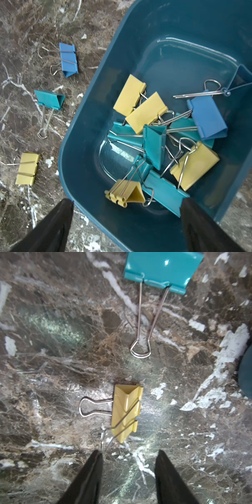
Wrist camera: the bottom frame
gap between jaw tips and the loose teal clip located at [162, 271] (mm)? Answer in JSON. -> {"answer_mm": 125}
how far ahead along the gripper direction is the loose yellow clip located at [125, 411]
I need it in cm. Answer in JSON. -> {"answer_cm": 3.7}
